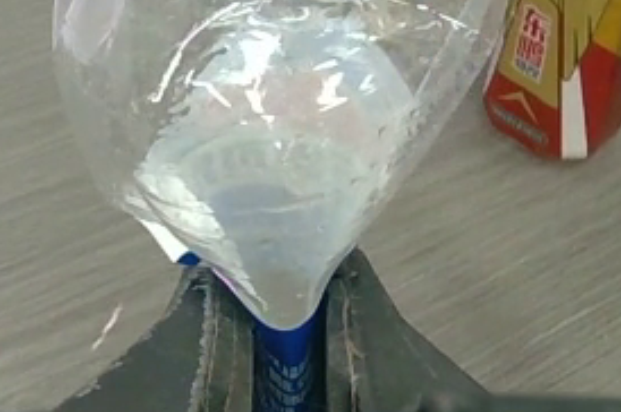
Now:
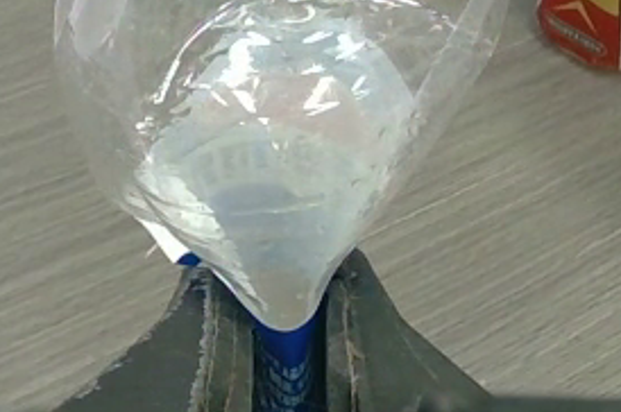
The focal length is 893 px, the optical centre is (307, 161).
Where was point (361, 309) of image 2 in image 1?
on the gripper
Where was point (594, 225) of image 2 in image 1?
[537, 318]
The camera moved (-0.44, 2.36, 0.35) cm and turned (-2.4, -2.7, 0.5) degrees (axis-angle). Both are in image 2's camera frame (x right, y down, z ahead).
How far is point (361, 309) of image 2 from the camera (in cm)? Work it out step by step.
Match in image 1: it moves with the camera, so can't triangulate
Depth by eye ≈ 11.2 cm
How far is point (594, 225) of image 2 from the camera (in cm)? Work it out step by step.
Match in image 1: (537, 318)
Lens distortion: small
Without the rotation = (537, 318) rotated by (2.4, 2.7, -0.5) degrees = (582, 279)
Disparity in y = 279 - 225 = 54 px
Pixels from centre = 279 - 161 = 118 px
Depth = (focal length × move down - pixels from centre × move ahead) / disparity = (893 × 2.36 - 118 × 0.35) / 54 = (2107.48 - 41.3) / 54 = 2066.18 / 54 = 38.3 cm
